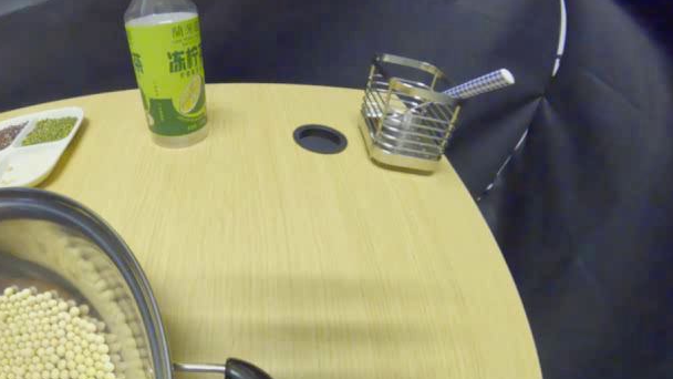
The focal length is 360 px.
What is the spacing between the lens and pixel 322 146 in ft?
1.270

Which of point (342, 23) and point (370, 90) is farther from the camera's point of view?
point (342, 23)

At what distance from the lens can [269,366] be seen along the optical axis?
186mm

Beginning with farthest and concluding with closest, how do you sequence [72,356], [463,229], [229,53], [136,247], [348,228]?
[229,53], [463,229], [348,228], [136,247], [72,356]

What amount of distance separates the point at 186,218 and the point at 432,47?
1.940 feet

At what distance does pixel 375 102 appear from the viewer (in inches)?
14.66

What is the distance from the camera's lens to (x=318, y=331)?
214 millimetres

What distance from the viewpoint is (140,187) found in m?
0.285

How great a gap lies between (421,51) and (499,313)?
1.789ft

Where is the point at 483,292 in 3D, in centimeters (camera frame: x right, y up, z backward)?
(13.2, -8.6, -27.8)

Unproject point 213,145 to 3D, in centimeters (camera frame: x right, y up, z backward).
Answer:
(-12.4, 5.5, -35.3)

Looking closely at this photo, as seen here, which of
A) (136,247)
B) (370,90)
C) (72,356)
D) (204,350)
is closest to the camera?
(72,356)

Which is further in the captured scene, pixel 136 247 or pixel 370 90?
pixel 370 90

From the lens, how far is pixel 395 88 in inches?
12.38

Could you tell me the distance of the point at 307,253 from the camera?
0.265 metres

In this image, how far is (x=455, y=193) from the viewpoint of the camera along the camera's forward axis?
37.8 cm

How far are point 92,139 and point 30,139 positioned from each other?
82 mm

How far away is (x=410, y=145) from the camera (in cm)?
36.1

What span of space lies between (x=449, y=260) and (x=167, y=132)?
0.298m

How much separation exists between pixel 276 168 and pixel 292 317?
0.172m

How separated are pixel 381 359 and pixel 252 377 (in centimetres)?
12.8

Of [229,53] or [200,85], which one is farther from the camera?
[229,53]

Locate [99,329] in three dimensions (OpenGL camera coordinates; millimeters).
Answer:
(-133, -88, -152)
